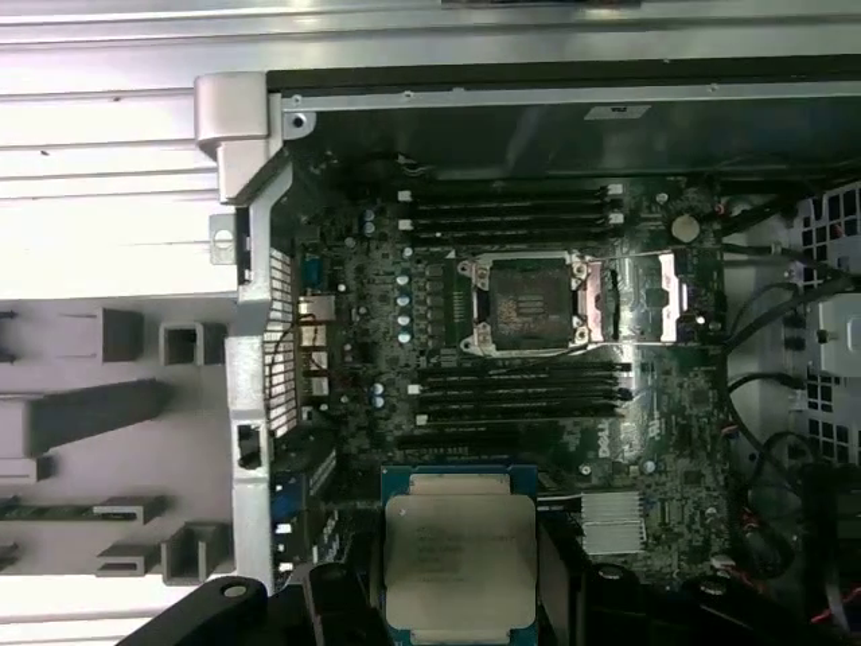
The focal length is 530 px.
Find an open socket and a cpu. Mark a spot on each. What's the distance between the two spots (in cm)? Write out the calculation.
Open socket: at (525, 303), depth ≈ 38.3 cm
Cpu: at (458, 557), depth ≈ 14.5 cm
Offset in the image plane ≈ 10.1 cm
Depth offset = 38.3 - 14.5 = 23.8 cm
Straight-line distance = √(offset in the image plane² + depth offset²) = √(10.1² + 23.8²) = 25.9 cm
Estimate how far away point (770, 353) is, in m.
0.399
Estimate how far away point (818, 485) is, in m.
0.325
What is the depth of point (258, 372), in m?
0.235
